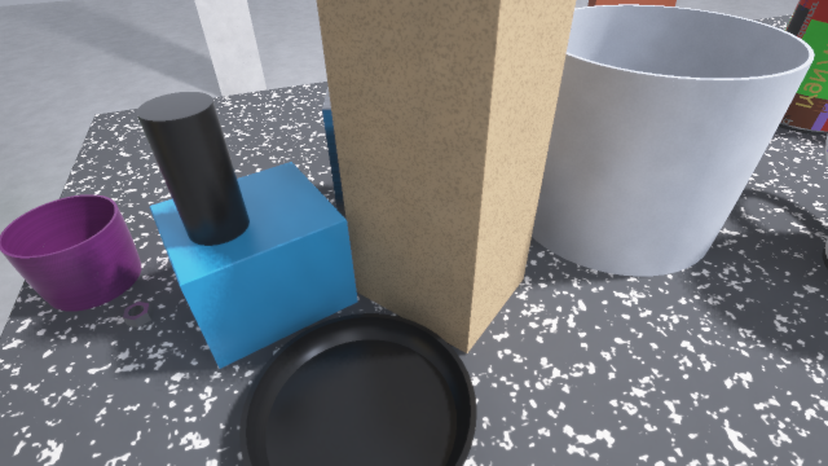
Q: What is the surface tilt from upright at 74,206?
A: about 1 degree
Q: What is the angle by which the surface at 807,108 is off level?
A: about 90 degrees
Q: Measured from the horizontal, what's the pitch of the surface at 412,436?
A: about 0 degrees
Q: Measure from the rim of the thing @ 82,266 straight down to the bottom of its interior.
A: about 3.1cm
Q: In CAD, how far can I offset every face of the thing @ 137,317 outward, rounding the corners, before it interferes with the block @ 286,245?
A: about 1.6cm
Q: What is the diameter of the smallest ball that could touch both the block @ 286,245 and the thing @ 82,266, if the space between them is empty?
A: about 2.4cm
